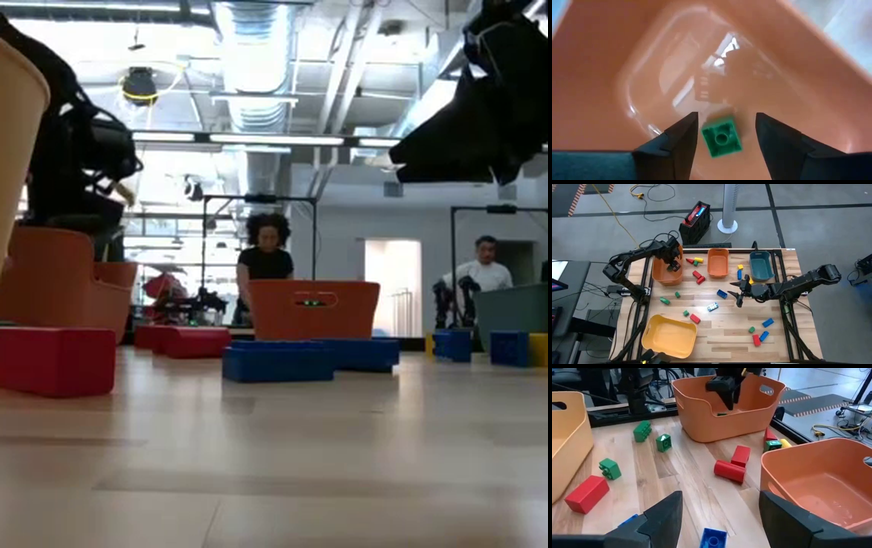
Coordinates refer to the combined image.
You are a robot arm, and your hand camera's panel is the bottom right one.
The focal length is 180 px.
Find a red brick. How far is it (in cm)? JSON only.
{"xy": [588, 493], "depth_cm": 29.2}
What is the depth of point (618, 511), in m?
0.30
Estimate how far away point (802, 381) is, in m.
4.05
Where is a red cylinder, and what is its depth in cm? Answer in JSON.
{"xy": [729, 471], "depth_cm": 35.0}
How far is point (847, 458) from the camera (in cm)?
33.5
